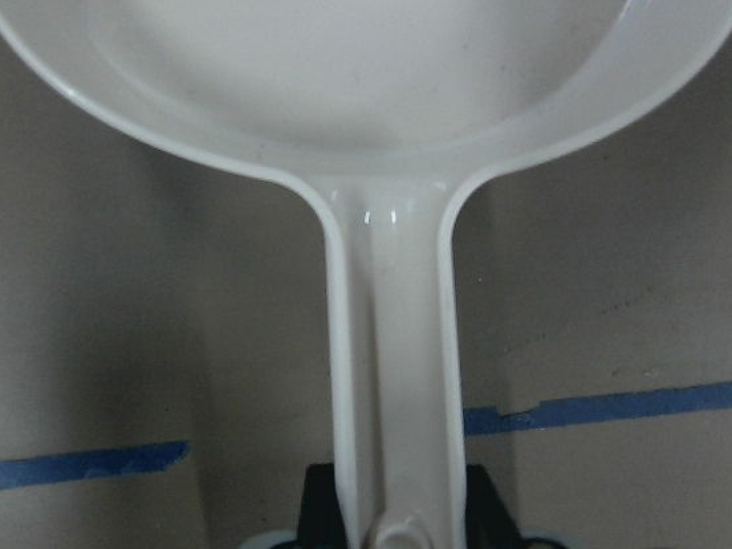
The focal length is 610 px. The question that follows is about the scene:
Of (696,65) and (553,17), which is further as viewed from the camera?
(553,17)

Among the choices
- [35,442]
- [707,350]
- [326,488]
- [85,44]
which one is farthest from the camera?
[707,350]

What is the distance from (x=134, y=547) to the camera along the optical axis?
0.708 feet

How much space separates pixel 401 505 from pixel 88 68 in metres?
0.153

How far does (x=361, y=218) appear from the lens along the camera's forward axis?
151 mm

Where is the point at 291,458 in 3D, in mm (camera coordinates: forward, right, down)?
(219, -27, 66)

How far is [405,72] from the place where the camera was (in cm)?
20.5

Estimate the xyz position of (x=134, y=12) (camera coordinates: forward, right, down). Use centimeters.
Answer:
(19.4, -7.3, -8.3)

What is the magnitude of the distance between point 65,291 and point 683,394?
225mm

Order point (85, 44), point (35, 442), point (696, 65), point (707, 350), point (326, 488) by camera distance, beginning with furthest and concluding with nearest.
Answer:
1. point (707, 350)
2. point (35, 442)
3. point (85, 44)
4. point (696, 65)
5. point (326, 488)

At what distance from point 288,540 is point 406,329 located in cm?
5.4

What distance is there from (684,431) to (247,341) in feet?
0.544

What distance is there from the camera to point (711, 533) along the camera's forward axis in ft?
0.778

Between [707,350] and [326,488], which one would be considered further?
[707,350]

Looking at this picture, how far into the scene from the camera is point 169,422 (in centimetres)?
21.3

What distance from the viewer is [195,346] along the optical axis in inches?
8.36

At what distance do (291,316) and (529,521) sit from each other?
0.386 feet

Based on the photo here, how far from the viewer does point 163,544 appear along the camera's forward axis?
0.217m

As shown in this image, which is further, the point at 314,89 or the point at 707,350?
the point at 707,350

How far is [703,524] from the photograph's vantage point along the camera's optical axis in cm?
23.6

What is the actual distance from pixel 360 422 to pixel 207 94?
0.118m

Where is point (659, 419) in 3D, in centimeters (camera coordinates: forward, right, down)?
(23.1, 10.9, 5.4)

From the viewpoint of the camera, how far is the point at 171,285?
8.26 inches
